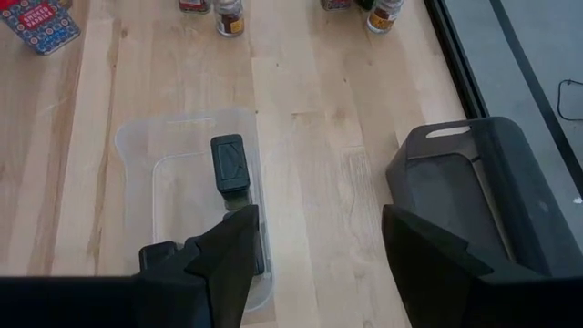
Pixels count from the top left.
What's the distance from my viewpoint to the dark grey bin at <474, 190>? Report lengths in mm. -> 384mm
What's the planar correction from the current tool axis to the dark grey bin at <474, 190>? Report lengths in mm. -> Right: 226mm and down: 111mm
